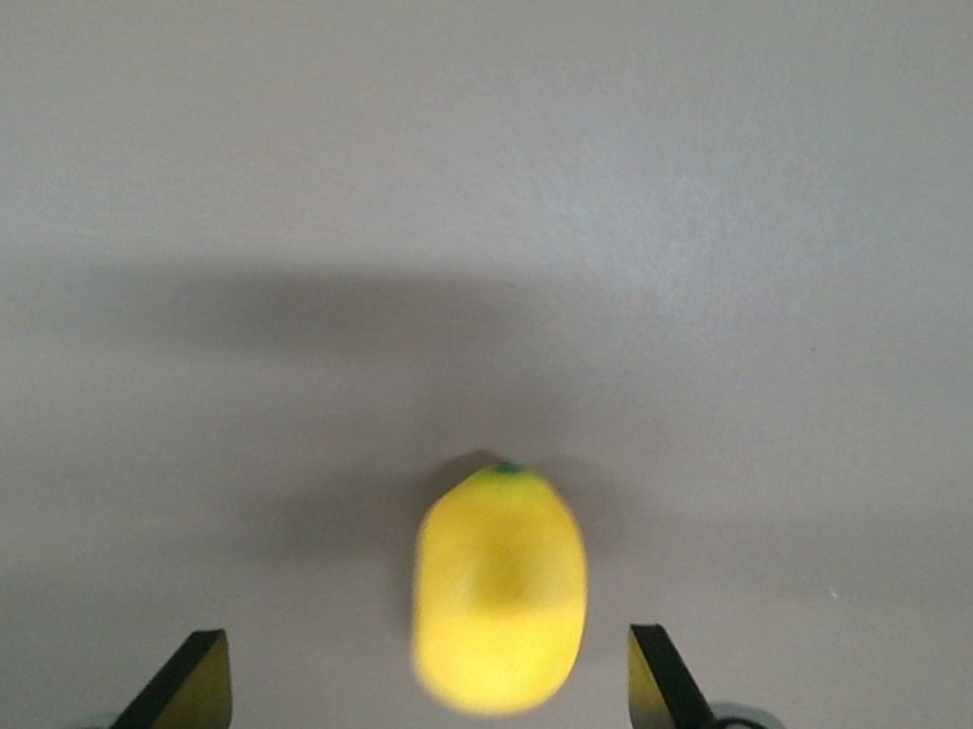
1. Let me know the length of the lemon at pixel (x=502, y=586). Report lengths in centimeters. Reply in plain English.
That's around 8.0cm.
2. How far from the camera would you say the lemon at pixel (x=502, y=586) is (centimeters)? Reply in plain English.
The lemon at pixel (x=502, y=586) sits about 20.4cm away.
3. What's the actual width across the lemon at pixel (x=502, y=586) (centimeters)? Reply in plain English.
roughly 5.6cm
